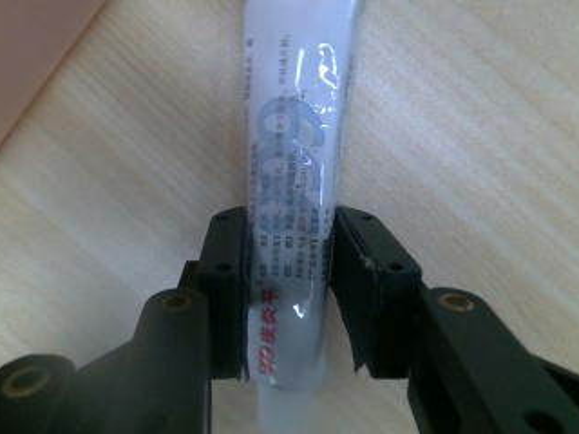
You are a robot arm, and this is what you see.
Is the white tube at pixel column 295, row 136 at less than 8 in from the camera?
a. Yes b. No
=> a. Yes
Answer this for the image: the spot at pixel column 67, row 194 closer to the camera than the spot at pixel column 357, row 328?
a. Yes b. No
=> b. No
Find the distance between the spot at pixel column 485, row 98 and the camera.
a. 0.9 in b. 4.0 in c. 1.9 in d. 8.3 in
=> b. 4.0 in
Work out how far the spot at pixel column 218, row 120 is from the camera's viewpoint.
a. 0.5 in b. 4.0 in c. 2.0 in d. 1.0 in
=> b. 4.0 in
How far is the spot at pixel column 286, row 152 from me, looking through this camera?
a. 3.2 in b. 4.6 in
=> a. 3.2 in
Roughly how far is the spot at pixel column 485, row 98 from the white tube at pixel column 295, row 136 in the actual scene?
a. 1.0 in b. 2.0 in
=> b. 2.0 in
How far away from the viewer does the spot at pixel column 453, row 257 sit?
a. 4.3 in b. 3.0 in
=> a. 4.3 in
